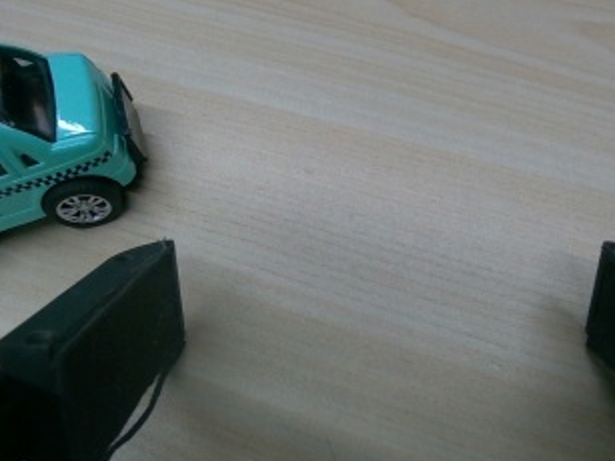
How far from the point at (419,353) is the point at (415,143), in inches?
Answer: About 2.4 inches.
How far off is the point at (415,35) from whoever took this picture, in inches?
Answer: About 5.7 inches.
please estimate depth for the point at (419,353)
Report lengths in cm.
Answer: About 9.6 centimetres.
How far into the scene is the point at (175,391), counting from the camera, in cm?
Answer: About 9.7 centimetres.
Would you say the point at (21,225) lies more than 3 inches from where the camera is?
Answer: Yes.
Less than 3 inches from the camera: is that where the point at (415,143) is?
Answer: No.
